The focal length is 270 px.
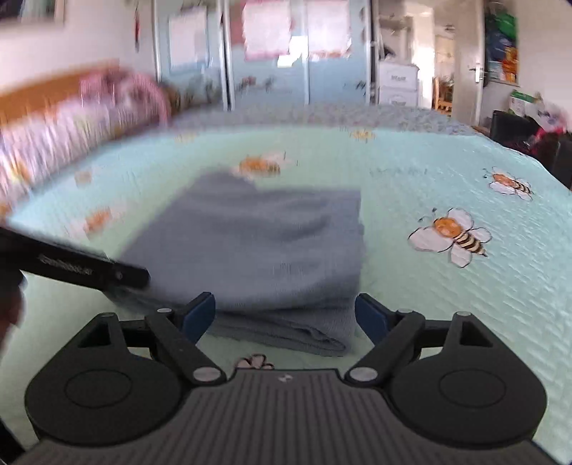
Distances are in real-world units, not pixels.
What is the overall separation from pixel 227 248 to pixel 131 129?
1222mm

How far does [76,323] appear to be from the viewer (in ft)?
0.65

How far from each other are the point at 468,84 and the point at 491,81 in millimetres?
275

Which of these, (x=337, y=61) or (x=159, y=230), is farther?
(x=337, y=61)

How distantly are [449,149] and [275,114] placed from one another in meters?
0.74

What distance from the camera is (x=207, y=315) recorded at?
0.11 m

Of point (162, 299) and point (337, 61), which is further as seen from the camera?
point (337, 61)

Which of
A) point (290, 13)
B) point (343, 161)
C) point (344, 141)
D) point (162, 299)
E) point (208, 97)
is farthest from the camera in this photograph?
point (208, 97)

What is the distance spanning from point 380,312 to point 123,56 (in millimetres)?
2386

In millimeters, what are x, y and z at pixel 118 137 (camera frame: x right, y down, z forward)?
(-767, -441, 977)

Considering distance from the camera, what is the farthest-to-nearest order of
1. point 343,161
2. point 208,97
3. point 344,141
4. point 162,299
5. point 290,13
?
point 208,97 → point 290,13 → point 344,141 → point 343,161 → point 162,299

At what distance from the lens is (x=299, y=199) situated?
0.25 metres

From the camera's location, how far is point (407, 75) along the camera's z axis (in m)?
1.81

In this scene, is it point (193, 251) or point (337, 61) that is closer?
point (193, 251)

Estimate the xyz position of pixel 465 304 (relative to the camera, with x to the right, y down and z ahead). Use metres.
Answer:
(0.162, 0.064, 0.198)

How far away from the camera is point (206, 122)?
1053 millimetres

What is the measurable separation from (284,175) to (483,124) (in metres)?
2.43

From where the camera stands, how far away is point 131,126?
1040 millimetres

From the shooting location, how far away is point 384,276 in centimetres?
24.2

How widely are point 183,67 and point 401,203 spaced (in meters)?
2.45

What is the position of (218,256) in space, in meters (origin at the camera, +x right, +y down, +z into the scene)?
(-0.048, 0.016, 0.184)

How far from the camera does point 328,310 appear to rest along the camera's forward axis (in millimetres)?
158

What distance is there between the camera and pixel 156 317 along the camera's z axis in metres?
0.08
